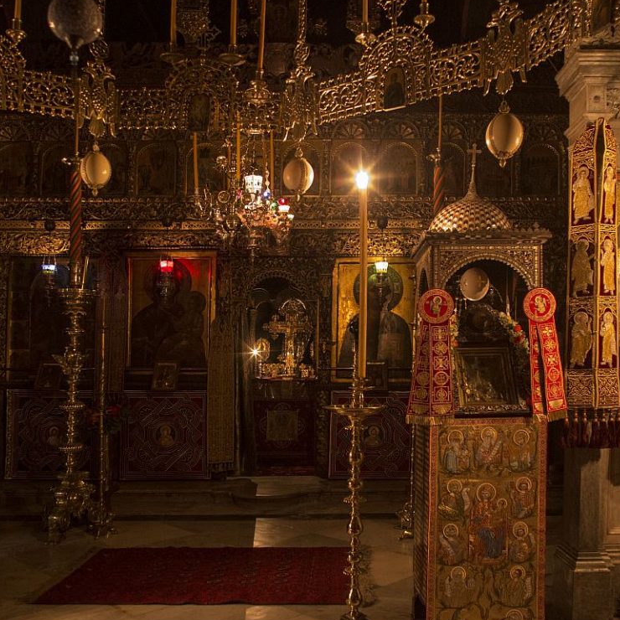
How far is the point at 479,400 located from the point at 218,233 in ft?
11.2

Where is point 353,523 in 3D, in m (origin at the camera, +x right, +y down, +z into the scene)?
(0.20, 0.97, 3.21)

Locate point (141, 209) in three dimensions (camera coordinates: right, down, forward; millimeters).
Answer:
(-1933, -1156, 8024)

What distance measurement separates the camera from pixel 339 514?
23.5ft

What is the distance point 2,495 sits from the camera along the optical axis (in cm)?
751

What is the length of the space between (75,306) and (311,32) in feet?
14.3

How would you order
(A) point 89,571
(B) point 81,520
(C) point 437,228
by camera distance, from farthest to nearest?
1. (B) point 81,520
2. (A) point 89,571
3. (C) point 437,228

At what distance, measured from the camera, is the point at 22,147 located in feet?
26.6

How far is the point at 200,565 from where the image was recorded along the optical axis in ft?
17.6

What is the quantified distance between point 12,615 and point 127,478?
11.9 ft

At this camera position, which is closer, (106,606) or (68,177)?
(106,606)

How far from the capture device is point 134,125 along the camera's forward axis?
170 inches

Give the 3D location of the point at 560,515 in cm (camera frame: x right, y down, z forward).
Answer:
(253, 208, 710)

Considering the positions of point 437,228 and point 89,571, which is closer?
point 437,228

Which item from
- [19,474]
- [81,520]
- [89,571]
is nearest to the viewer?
[89,571]

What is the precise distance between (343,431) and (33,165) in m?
4.70

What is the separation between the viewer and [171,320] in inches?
319

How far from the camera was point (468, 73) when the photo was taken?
369 centimetres

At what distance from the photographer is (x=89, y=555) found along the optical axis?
5.64 metres

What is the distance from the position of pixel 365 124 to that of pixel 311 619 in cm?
557

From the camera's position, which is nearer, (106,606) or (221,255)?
(106,606)

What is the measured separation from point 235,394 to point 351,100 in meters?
4.73

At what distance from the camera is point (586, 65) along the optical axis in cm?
419
